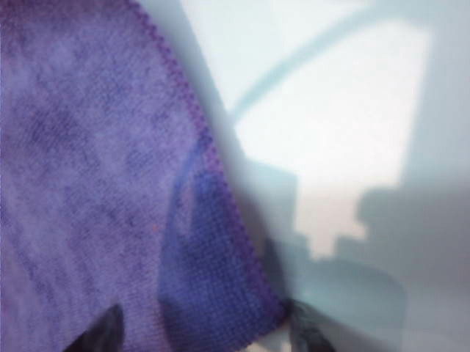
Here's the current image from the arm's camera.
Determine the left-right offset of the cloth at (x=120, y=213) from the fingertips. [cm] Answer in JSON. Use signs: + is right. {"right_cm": -3.6}
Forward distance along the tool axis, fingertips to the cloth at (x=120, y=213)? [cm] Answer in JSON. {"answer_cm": 3.5}
